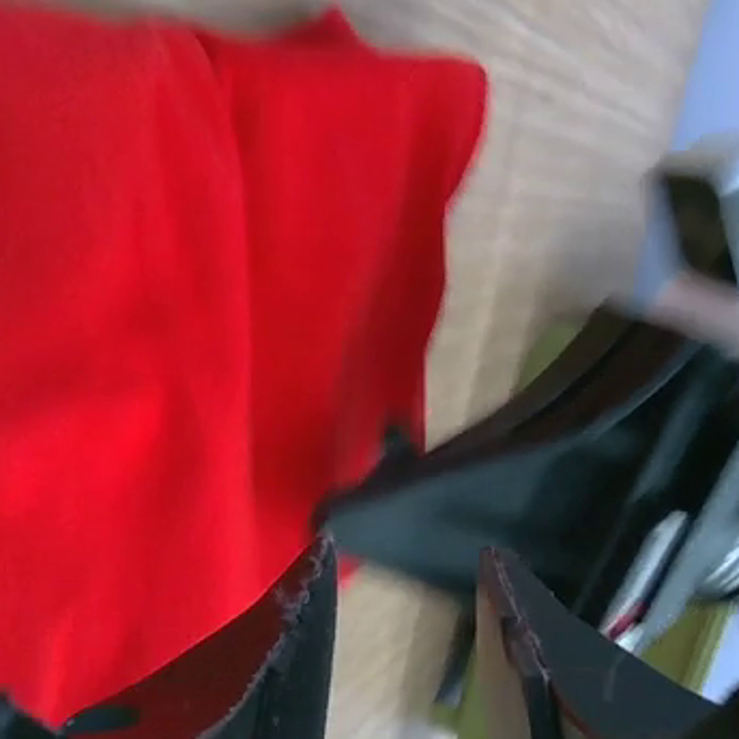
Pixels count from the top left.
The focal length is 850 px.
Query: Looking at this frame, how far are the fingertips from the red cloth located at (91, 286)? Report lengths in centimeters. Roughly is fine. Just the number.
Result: 11
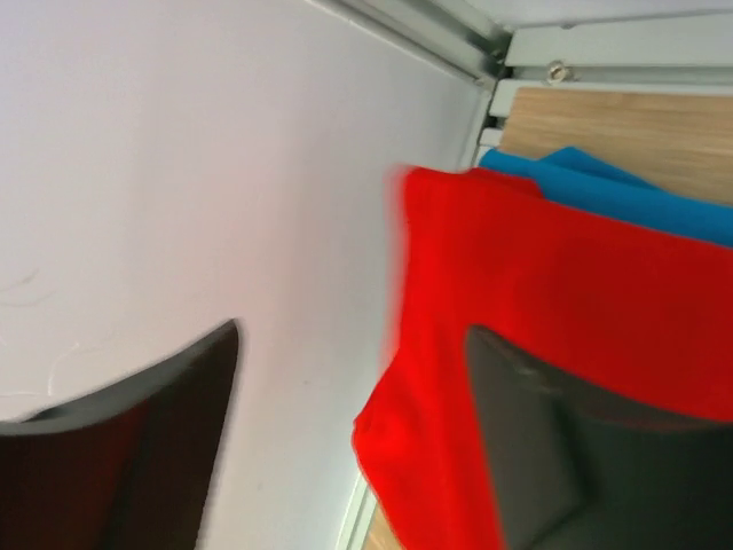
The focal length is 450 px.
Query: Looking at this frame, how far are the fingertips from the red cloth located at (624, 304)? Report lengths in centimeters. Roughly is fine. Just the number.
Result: 10
